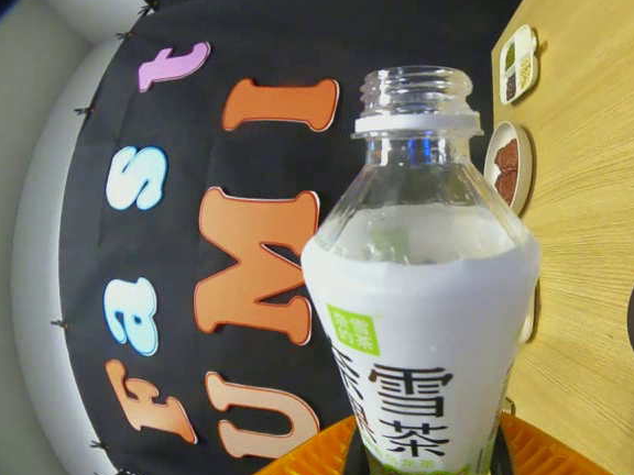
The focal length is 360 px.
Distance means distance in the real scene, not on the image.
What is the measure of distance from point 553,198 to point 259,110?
72.6 centimetres

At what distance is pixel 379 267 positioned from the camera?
0.235 ft

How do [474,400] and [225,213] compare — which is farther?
[225,213]

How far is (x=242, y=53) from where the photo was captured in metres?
0.907

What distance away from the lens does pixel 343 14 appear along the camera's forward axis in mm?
845

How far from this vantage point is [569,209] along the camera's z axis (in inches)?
14.40

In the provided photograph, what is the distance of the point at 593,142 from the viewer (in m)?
0.318

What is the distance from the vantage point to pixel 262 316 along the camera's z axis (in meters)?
0.811

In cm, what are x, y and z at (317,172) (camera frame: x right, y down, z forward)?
(-0.4, -17.0, 81.3)

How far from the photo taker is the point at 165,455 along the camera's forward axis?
2.897 ft

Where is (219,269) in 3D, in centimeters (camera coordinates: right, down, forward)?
(-24.0, 8.3, 85.2)

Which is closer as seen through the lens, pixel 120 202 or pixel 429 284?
pixel 429 284

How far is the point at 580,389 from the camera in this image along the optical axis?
27.1 centimetres

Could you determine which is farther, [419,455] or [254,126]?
[254,126]

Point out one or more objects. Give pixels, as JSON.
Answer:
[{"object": "uncapped clear plastic bottle", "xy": [419, 296]}]

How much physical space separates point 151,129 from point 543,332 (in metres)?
1.119

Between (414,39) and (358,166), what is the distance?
44.0 cm

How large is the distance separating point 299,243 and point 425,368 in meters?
0.732
